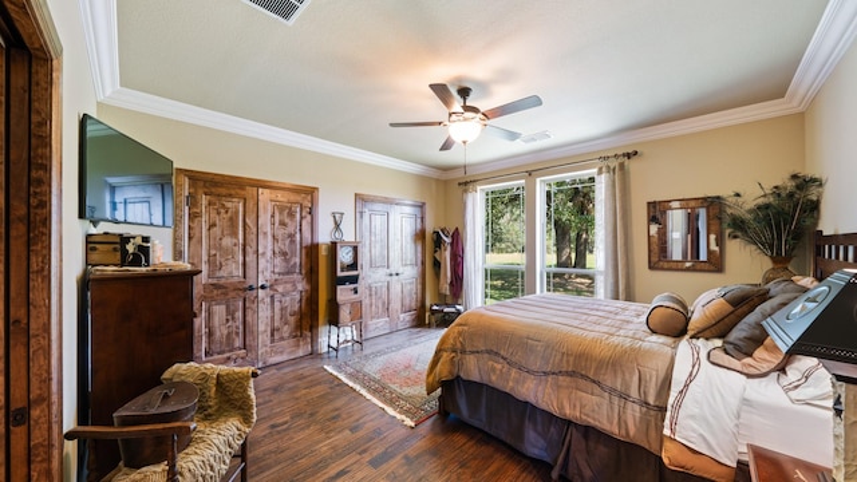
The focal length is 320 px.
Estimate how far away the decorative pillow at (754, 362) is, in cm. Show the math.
Endpoints: (710, 363), (783, 352)
Actual size ≈ 32.1 cm
Apparent size = √((783 - 710)² + (363 - 352)²) = 74 px
Distance from the camera = focal length × actual size / apparent size = 320 × 32.1 / 74 = 138.8 cm
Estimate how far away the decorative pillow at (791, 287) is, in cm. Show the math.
Endpoints: (768, 291), (817, 283)
Actual size ≈ 27.2 cm
Apparent size = √((817 - 768)² + (291 - 283)²) = 50 px
Distance from the camera = focal length × actual size / apparent size = 320 × 27.2 / 50 = 174.1 cm
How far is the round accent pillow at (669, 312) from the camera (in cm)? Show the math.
Endpoints: (667, 292), (667, 336)
Actual size ≈ 26.8 cm
Apparent size = 336 - 292 = 44 px
Distance from the camera = focal length × actual size / apparent size = 320 × 26.8 / 44 = 194.9 cm
